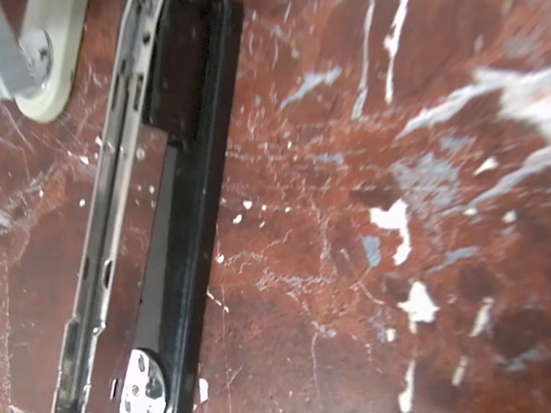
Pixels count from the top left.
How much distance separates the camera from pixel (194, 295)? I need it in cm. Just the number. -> 17.3
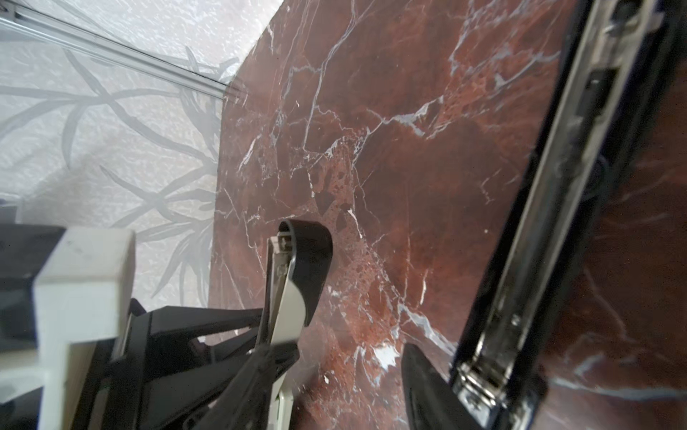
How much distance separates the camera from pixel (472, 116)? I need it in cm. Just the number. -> 12.9
